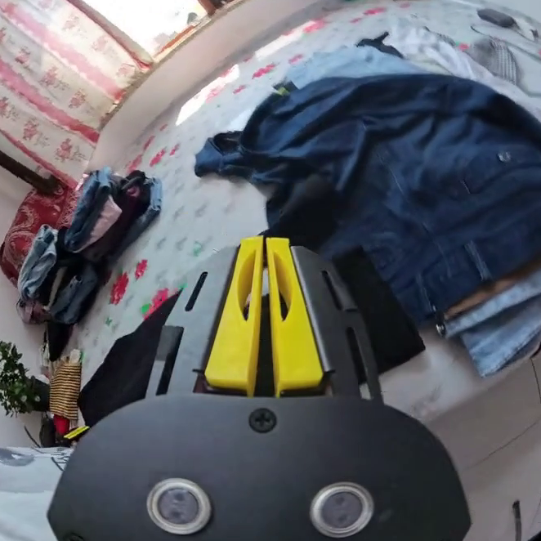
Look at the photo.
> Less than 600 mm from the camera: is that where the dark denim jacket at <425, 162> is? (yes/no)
yes
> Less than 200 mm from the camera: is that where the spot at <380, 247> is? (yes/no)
no
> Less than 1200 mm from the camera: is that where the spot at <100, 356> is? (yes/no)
yes
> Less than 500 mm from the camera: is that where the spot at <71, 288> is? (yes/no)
no
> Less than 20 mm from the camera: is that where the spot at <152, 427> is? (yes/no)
no
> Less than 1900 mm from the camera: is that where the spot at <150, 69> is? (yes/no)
yes
